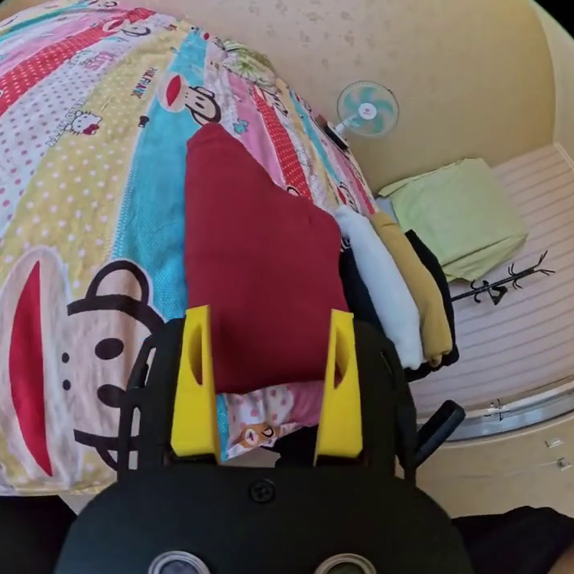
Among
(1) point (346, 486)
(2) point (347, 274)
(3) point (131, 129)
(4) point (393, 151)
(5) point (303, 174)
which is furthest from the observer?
(4) point (393, 151)

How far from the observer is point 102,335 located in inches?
5.78

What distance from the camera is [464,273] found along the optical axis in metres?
1.67

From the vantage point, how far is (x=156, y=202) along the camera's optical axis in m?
0.24

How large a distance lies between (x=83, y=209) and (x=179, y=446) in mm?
240

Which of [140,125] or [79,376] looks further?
[140,125]

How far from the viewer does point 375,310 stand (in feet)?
1.36

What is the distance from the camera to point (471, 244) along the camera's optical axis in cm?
158.9

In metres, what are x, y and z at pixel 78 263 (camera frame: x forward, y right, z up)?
(0.152, -0.184, 0.027)

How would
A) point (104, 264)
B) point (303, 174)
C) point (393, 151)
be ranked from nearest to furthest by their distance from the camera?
point (104, 264) < point (303, 174) < point (393, 151)

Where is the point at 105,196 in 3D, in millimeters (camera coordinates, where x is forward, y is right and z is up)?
(189, -190, 103)

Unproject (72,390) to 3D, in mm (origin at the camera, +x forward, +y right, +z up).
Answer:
(111, -159, -72)

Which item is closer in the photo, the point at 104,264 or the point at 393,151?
the point at 104,264

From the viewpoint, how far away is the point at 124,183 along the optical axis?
213 mm

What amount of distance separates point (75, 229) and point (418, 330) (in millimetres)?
505

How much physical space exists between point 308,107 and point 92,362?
1632 mm

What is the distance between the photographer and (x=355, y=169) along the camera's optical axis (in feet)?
4.06

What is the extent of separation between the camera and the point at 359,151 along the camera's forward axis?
168.7 centimetres

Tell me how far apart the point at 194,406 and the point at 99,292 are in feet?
0.54

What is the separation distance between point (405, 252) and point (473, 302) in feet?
6.40

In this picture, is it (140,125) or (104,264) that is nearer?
(104,264)

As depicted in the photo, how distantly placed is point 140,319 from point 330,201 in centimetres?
64.2

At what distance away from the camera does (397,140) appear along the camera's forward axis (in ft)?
5.15
